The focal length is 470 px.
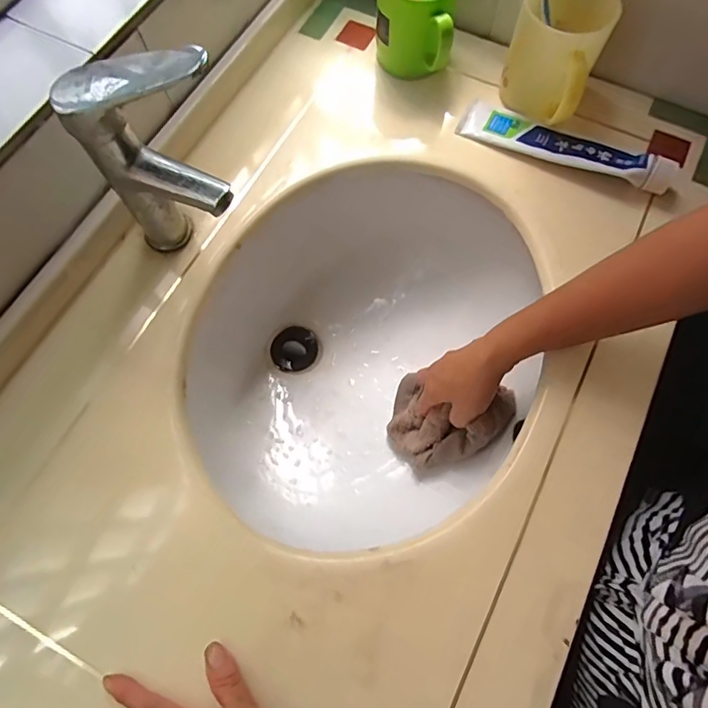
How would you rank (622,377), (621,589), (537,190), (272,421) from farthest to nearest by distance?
(272,421) > (537,190) > (622,377) > (621,589)

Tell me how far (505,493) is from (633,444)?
0.391ft

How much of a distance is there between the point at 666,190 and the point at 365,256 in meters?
0.34

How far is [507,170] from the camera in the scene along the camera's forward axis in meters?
0.49

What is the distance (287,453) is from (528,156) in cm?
41.9

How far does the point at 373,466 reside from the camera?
1.758ft

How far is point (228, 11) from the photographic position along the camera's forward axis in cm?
62.0

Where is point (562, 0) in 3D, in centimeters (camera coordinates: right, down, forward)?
(20.9, -35.4, 47.0)

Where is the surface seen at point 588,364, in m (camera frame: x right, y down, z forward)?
(0.207, 0.009, 0.414)

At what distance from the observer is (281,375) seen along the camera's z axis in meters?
0.60

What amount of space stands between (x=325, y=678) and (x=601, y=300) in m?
0.35

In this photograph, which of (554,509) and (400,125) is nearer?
(554,509)

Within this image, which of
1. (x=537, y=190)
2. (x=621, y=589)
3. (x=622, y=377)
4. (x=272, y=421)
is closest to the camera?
(x=621, y=589)

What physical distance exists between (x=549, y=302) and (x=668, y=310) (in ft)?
0.27

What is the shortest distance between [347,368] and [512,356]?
0.25 metres

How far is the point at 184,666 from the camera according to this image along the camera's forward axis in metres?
0.36

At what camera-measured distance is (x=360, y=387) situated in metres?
0.59

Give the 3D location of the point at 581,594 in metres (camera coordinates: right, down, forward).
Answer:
(0.174, 0.184, 0.359)

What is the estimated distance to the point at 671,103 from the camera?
52.2cm

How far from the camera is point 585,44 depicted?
43.2 cm

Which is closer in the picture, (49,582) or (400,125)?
(49,582)

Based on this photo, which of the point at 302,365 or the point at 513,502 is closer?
the point at 513,502

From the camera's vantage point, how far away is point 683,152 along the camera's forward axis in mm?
496
